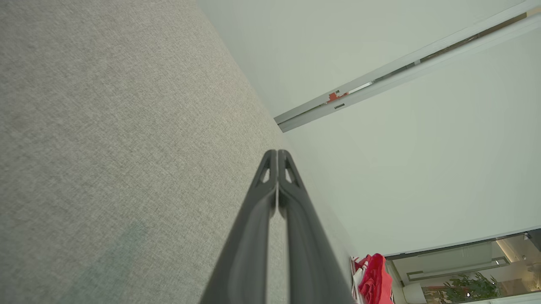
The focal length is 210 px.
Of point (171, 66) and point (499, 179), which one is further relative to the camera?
point (499, 179)

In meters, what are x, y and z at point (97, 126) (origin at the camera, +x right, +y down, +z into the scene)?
(-0.122, -0.013, 0.143)

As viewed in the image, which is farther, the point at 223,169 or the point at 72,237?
the point at 223,169

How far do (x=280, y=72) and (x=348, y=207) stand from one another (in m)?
0.720

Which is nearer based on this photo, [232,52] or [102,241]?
[102,241]

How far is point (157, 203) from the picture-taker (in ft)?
0.527

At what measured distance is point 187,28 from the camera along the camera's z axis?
28.5cm

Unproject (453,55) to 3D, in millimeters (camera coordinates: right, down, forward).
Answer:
(539, -262, 584)

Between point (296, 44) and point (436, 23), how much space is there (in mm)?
390

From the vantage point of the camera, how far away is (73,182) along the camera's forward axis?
4.80 inches

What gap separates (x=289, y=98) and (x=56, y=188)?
682 mm

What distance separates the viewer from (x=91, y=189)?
0.421 ft

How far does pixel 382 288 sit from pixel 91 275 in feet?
1.822

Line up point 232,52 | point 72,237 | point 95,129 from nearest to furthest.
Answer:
1. point 72,237
2. point 95,129
3. point 232,52

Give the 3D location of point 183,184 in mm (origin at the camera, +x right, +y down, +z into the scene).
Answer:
(-78, 36, 185)

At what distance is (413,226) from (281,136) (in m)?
0.991

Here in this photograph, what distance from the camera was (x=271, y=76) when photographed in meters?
0.703

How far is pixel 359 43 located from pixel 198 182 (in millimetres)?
629

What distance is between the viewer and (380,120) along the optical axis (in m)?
0.734

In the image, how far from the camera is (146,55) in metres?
0.201

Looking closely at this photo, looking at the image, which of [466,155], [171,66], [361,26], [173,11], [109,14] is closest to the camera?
[109,14]

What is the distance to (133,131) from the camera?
163mm

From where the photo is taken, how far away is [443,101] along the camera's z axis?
66.1 cm
